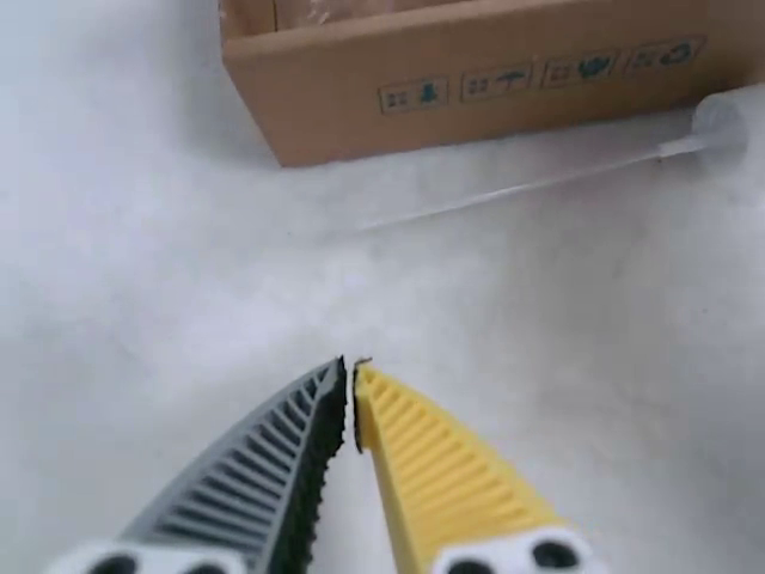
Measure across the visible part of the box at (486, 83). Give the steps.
Real span ≈ 18.8 cm
Endpoints: (233, 83), (753, 83)
Span in pixels = 753 - 233 = 520 px
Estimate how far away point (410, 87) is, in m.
0.18
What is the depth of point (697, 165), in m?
0.21
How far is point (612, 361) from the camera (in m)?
0.19
